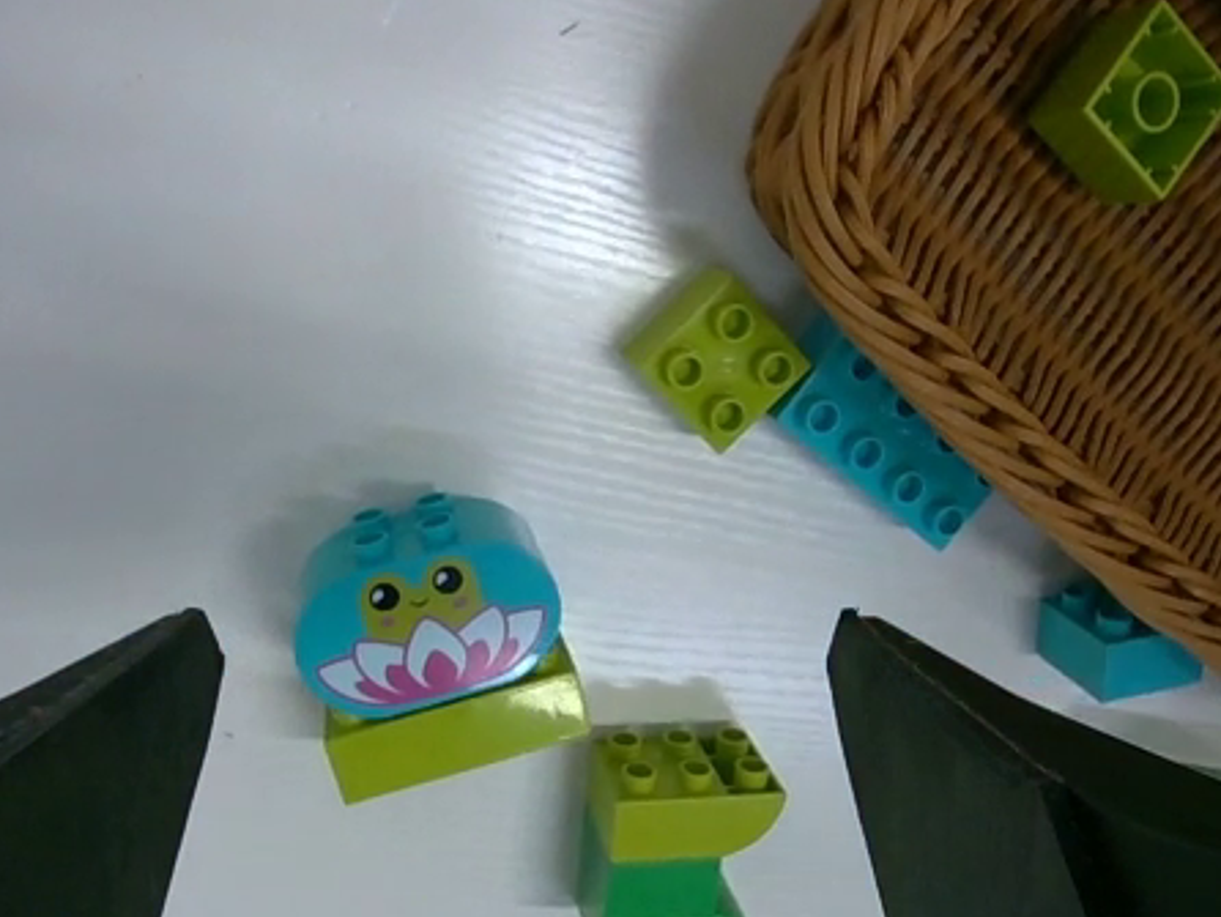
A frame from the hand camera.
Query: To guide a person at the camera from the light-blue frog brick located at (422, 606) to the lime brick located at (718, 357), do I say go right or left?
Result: right
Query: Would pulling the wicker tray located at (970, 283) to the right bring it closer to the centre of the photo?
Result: no
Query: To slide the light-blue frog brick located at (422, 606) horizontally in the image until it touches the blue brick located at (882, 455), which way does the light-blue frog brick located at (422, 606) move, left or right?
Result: right
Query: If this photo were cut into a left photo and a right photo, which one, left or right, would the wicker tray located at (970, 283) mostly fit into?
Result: right
